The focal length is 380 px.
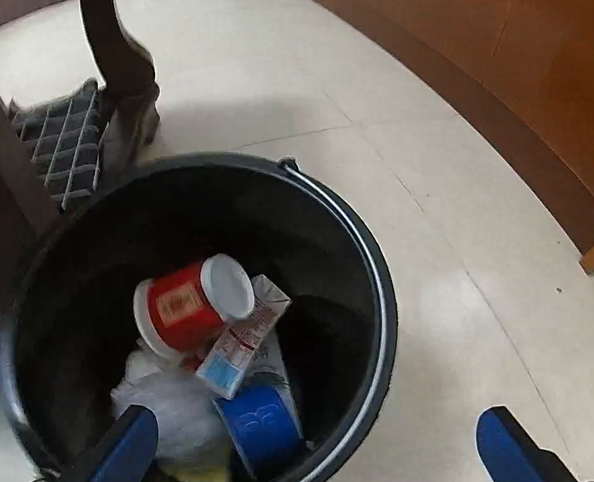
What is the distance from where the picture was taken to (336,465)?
0.485ft

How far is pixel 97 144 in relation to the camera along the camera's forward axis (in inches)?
19.18

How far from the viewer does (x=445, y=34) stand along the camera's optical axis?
717 millimetres

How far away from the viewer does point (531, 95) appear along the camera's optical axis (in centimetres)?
56.4

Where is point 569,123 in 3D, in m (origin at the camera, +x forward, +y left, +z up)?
(0.503, -0.454, 0.221)

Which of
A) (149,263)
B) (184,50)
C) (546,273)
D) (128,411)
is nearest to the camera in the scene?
(128,411)

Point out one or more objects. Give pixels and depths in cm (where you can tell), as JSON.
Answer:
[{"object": "red paper cup", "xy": [188, 311], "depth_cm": 26.8}, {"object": "blue container", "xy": [264, 422], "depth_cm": 27.2}, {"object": "black trash bin", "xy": [382, 306], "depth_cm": 20.0}, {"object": "carton", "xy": [245, 343], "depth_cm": 30.4}, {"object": "crumpled clear plastic bag", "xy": [176, 410]}]

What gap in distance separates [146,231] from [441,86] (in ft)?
2.53

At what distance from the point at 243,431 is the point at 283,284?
5.26 inches

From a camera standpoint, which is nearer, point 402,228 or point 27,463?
point 27,463

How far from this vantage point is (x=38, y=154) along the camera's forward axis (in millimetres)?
461

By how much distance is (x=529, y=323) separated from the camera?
1.520 ft

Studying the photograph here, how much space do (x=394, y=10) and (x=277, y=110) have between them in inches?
18.48

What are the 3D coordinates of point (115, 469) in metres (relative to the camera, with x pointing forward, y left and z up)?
(0.074, 0.047, -0.055)

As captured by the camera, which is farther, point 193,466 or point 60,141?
point 60,141

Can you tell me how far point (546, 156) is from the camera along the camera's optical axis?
57.7 centimetres

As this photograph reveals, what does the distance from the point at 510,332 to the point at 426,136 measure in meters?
0.42

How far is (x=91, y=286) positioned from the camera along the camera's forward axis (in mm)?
265
